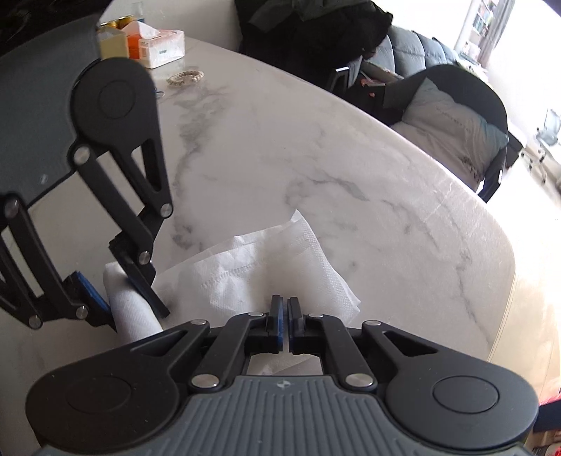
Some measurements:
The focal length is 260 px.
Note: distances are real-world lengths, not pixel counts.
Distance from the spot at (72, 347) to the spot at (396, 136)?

About 440 mm

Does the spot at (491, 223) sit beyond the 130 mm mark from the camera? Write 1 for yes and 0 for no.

1

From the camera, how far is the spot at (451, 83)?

About 670 mm

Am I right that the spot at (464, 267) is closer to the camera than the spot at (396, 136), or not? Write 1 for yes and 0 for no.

1

